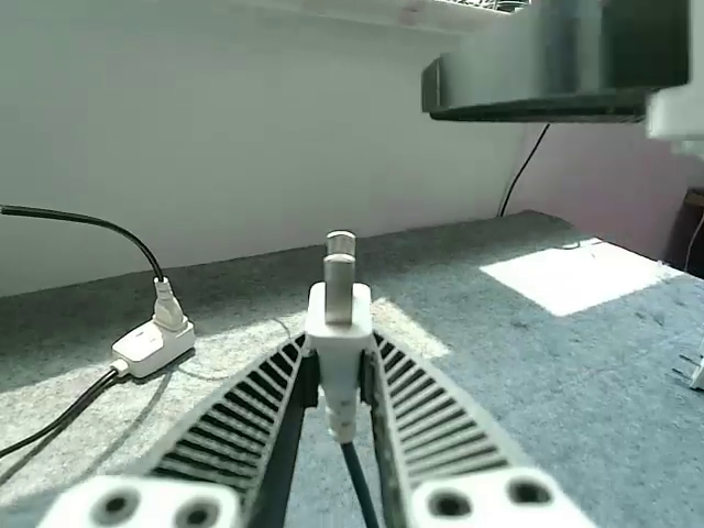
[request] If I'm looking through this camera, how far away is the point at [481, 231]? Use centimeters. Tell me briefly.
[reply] About 64.4 cm from the camera.
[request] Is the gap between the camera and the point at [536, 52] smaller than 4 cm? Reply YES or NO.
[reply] NO.
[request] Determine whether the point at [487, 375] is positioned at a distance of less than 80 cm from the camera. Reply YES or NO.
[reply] YES.
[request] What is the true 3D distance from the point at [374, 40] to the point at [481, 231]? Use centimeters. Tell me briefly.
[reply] Straight line: 27.6 cm.
